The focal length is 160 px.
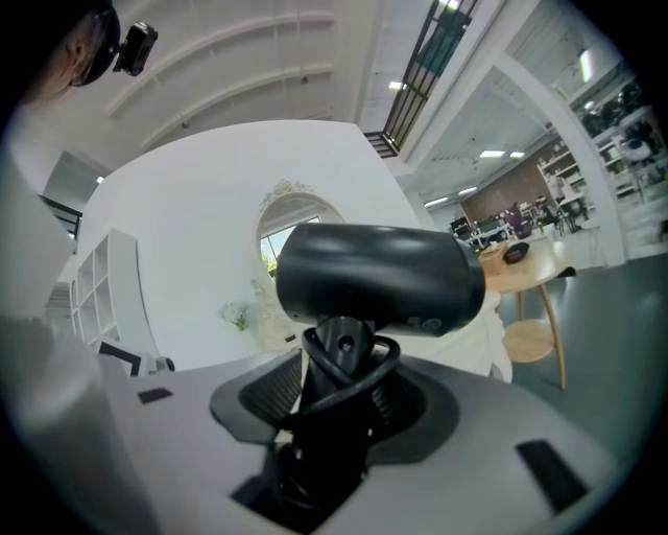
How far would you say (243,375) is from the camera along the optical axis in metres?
0.061

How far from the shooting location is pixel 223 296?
2.076 ft

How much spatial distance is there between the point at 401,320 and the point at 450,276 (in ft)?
0.124

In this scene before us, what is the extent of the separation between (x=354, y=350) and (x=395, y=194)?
98.6cm

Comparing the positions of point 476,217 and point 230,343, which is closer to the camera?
point 230,343

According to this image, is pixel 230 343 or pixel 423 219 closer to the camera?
pixel 230 343

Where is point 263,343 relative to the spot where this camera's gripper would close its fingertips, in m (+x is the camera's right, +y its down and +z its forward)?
(-0.326, 0.288, 0.554)

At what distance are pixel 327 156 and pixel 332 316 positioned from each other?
102.5cm

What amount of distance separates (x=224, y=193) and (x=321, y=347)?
94.7cm

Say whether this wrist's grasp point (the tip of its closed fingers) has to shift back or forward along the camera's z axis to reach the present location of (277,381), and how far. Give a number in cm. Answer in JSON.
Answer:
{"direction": "back", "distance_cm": 3.2}

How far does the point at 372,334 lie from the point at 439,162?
4.015 metres

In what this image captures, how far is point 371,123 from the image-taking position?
100.66 inches

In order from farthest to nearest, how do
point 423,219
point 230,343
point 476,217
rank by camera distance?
point 476,217, point 423,219, point 230,343

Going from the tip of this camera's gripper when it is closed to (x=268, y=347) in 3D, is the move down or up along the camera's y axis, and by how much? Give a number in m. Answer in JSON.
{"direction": "down", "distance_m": 0.306}

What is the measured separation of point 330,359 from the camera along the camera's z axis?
0.083m

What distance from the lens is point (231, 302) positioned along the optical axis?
60.2 cm

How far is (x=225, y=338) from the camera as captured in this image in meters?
0.597

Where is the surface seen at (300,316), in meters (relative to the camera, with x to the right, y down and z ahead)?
(-0.023, 0.031, 0.102)

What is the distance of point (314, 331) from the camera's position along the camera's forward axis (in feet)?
0.319

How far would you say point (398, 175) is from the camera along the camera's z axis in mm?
2558

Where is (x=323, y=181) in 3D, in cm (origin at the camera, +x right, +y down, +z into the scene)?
(-6.6, -48.2, 79.1)

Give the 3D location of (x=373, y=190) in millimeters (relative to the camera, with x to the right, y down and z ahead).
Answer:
(218, -455, 838)

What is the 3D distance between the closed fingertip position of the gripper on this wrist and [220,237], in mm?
809

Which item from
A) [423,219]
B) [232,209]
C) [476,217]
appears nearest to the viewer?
[232,209]

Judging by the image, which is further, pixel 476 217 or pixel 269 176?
pixel 476 217

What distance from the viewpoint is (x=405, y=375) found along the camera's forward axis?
0.068m

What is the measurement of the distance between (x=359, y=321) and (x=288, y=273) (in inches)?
2.03
